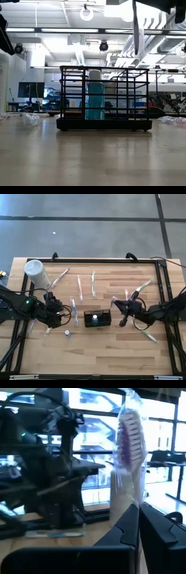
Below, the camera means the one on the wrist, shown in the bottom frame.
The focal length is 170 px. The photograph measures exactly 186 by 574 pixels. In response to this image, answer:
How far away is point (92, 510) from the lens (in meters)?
0.733

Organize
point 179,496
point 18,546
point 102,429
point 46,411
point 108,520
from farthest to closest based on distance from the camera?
1. point 102,429
2. point 179,496
3. point 108,520
4. point 18,546
5. point 46,411

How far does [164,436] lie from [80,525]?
387.6cm

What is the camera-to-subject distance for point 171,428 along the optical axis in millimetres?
3835

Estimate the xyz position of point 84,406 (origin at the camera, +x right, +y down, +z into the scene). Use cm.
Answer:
(-14.6, -148.0, 338.3)

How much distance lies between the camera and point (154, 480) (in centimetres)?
369.4

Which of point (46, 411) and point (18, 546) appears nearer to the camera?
point (46, 411)

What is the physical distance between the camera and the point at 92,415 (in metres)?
3.439

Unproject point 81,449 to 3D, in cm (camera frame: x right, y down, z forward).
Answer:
(-20.9, -64.8, 350.7)

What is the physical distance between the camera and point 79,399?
3334 millimetres

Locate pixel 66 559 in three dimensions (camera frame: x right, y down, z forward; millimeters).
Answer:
(-5, 17, 37)

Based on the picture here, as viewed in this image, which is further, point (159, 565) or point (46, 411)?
point (46, 411)

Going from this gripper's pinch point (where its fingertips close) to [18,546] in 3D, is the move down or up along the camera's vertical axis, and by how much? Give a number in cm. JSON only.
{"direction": "down", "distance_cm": 17.4}

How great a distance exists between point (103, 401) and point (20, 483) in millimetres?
3020

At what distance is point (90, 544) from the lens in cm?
52.2

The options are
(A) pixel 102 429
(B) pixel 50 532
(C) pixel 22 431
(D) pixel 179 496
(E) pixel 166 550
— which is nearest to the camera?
(E) pixel 166 550

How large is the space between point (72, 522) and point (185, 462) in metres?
2.600

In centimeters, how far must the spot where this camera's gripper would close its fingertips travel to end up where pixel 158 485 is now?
382.4

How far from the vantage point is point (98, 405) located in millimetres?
3431

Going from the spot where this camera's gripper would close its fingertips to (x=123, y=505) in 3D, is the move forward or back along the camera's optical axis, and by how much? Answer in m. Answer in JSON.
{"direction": "forward", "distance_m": 0.443}

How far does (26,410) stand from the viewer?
40.1 cm

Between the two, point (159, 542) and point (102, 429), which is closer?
point (159, 542)

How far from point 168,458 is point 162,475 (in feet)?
3.718

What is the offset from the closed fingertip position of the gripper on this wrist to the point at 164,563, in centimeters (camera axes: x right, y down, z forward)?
(-0.6, 1.1, -5.0)

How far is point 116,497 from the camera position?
560mm

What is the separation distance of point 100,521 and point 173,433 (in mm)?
4052

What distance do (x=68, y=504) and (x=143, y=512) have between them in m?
0.545
